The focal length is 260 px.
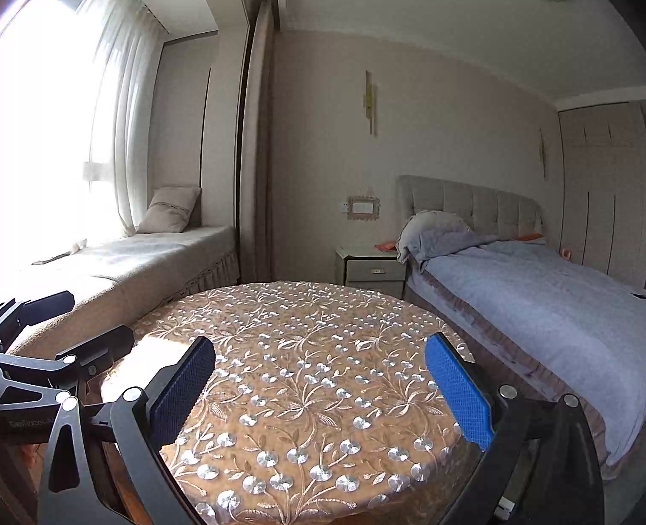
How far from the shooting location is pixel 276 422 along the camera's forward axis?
11.57 inches

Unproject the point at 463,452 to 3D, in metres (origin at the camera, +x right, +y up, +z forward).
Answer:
(0.202, -0.270, 0.258)

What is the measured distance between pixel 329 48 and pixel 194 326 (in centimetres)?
241.1

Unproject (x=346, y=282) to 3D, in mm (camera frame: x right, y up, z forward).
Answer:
(162, -135, 1813)

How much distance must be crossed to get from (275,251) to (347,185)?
79.5 cm

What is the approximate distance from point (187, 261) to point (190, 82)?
1507 mm

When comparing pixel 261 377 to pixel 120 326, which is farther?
pixel 261 377

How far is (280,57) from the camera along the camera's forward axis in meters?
1.726

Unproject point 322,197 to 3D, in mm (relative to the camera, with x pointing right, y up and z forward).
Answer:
(-6, 519, 2064)

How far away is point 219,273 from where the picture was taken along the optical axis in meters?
1.261

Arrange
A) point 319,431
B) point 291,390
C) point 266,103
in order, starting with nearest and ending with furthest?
1. point 319,431
2. point 291,390
3. point 266,103

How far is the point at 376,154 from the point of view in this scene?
2025mm

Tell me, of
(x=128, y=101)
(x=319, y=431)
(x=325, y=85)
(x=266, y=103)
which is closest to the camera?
(x=319, y=431)

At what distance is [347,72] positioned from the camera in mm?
1824

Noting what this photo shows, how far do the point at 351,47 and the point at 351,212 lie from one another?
1.580 metres

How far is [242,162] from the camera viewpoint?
151.3 cm

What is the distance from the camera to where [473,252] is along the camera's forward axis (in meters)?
1.580

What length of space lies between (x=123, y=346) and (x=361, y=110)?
228.9cm

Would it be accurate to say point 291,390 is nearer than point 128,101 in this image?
Yes

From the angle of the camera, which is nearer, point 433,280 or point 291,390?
point 291,390

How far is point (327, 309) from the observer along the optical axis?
0.674 meters

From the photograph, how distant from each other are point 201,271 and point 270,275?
101.1cm

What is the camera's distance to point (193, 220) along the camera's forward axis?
1.617m
